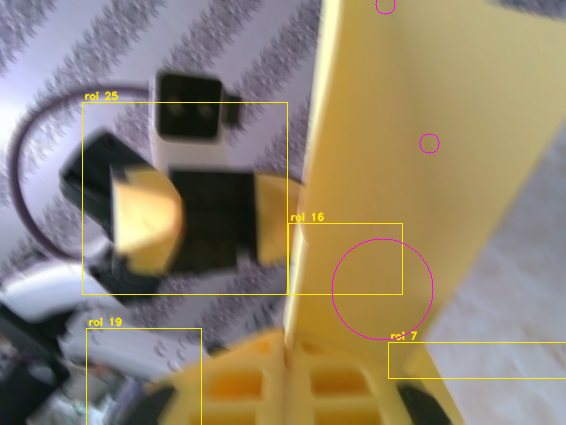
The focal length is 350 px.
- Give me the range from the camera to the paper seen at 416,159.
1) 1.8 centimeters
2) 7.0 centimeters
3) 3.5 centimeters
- 2
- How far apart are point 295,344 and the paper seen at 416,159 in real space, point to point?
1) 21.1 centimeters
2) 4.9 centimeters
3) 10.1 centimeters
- 2
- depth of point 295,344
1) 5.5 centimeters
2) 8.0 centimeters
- 2
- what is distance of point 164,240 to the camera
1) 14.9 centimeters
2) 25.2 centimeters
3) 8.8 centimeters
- 1
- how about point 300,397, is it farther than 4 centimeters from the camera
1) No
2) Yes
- 2
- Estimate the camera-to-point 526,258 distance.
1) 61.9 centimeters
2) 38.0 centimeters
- 2
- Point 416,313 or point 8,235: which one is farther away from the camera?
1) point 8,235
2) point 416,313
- 1
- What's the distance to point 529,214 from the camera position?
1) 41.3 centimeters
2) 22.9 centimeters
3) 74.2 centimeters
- 1
